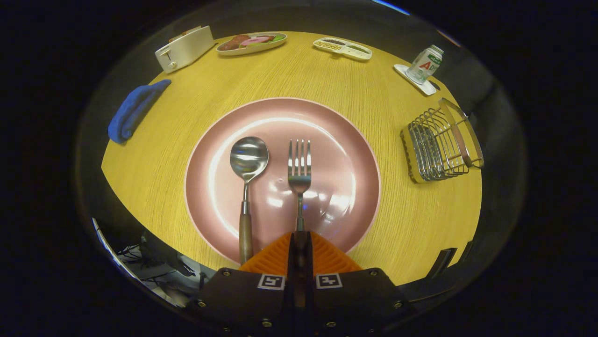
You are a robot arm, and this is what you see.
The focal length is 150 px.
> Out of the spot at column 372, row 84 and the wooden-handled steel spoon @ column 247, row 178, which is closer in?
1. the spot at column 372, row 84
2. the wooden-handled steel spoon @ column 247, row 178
2. the wooden-handled steel spoon @ column 247, row 178
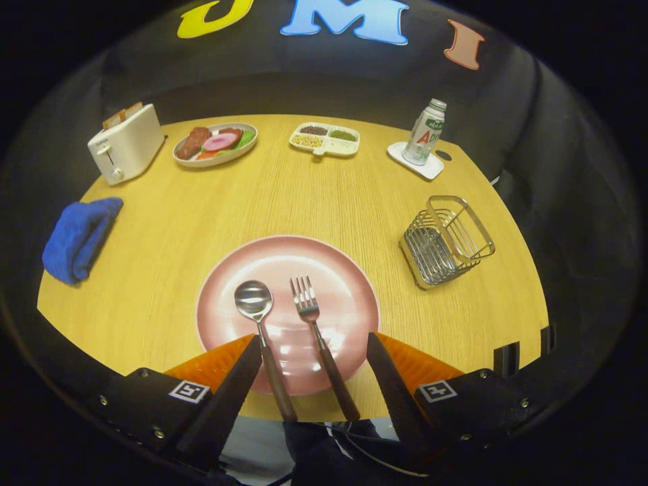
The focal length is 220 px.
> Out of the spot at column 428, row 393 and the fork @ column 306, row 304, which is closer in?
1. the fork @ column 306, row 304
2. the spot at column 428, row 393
2. the spot at column 428, row 393
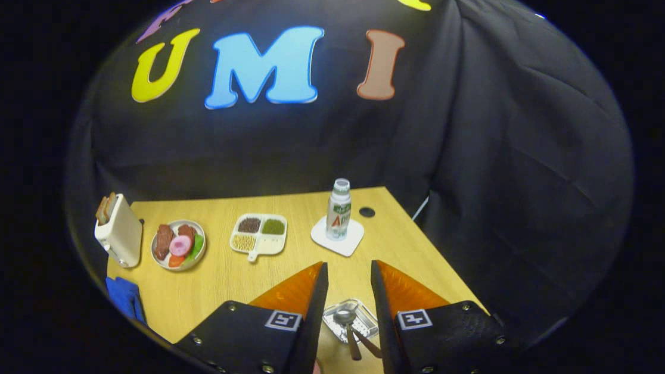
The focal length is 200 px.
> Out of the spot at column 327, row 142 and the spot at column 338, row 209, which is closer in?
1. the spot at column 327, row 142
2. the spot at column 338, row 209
2. the spot at column 338, row 209
